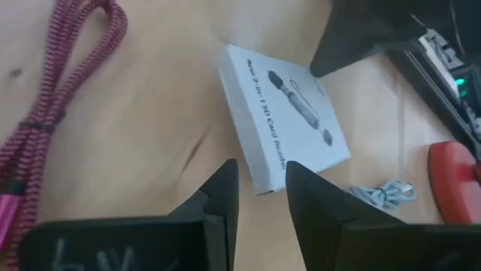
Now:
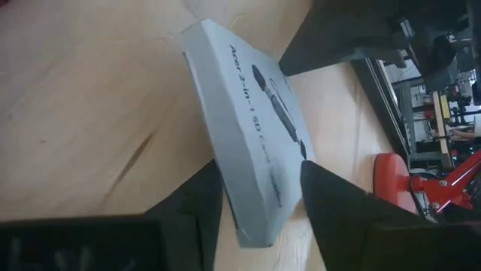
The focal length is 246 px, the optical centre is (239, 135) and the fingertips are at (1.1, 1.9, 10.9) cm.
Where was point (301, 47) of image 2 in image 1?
[326, 51]
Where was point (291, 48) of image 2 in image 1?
[318, 54]
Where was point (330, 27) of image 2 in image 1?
[349, 28]
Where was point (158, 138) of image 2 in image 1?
[208, 138]
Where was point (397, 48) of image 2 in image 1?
[409, 39]
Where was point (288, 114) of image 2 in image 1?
[308, 107]
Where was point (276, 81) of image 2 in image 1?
[300, 82]
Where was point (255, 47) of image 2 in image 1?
[278, 58]
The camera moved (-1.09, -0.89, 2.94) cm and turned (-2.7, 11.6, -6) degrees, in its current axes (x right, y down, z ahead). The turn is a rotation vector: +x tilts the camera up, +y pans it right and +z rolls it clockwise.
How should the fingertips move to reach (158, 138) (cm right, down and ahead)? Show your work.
Same point in image 1: (208, 138)
Lens distortion: small
Without the rotation = (208, 138) rotated by (2.7, -11.6, 6) degrees = (156, 120)
Disparity in y = 120 - 138 = -18 px
Pixels from centre = 120 - 135 = -15 px
Depth = (focal length * move down - pixels from centre * move ahead) / disparity = (246 * (-0.89) - (-15) * 2.94) / (-18) = (-218.94 - (-44.1)) / (-18) = -174.84 / (-18) = 9.7 cm
Right of the camera = (x - centre x) * depth / focal length = (158 - 239) * 9.7 / 246 = -3.2 cm
Down from the camera = (y - centre y) * depth / focal length = (138 - 135) * 9.7 / 246 = 0.1 cm
From the fingertips = (right, down, depth) - fingertips = (-3.2, 0.1, 9.7) - (1.1, 1.9, 10.9) = (-4.3, -1.8, -1.2) cm
Between the fingers? no
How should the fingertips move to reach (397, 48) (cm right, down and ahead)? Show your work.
Same point in image 1: (409, 39)
Lens distortion: small
Without the rotation = (409, 39) rotated by (2.7, -11.6, 6) degrees = (354, 51)
Disparity in x = 354 - 397 = -43 px
Pixels from centre = 354 - 239 = 115 px
Depth = (focal length * move right - pixels from centre * move ahead) / disparity = (246 * (-1.09) - 115 * 2.94) / (-43) = (-268.14 - 338.1) / (-43) = -606.24 / (-43) = 14.1 cm
Right of the camera = (x - centre x) * depth / focal length = (397 - 239) * 14.1 / 246 = 9.1 cm
Down from the camera = (y - centre y) * depth / focal length = (48 - 135) * 14.1 / 246 = -5.0 cm
From the fingertips = (right, down, depth) - fingertips = (9.1, -5.0, 14.1) - (1.1, 1.9, 10.9) = (8.0, -6.9, 3.2) cm
Between the fingers? no
